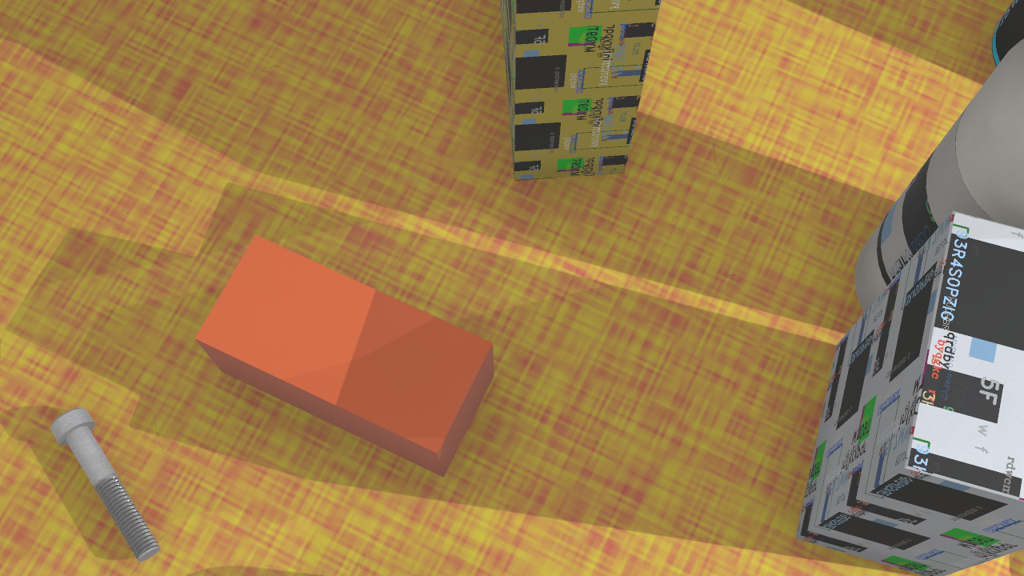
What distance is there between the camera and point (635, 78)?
1.808 feet

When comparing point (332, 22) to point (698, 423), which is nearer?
point (698, 423)

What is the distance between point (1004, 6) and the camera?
2.240ft

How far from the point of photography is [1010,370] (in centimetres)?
43.5

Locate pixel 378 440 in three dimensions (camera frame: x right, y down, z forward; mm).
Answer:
(-63, 72, 583)

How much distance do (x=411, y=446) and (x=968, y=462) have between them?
0.242m

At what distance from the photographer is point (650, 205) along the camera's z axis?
642mm

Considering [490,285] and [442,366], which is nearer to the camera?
[442,366]

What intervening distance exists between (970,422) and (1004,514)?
0.135 ft

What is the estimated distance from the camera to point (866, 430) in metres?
0.499

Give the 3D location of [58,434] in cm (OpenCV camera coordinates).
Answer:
(-21.4, 6.9, 58.5)

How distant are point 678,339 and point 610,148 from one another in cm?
10.1

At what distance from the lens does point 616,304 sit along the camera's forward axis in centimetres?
62.4

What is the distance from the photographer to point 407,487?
0.593m

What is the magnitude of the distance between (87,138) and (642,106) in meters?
0.295

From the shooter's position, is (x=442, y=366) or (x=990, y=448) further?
(x=442, y=366)

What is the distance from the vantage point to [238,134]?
0.655m
